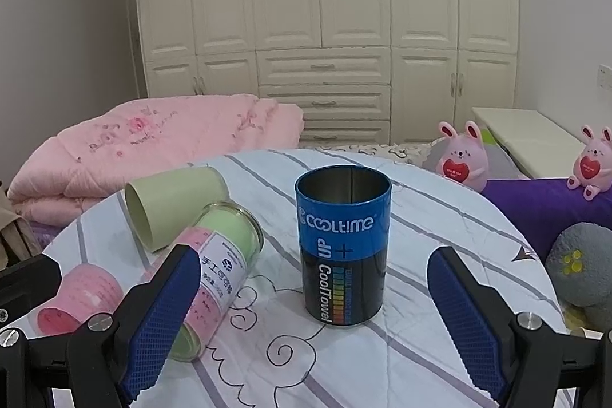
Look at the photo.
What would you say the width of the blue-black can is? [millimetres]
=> 58mm
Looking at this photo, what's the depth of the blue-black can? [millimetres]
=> 211mm
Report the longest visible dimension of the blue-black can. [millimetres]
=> 121mm
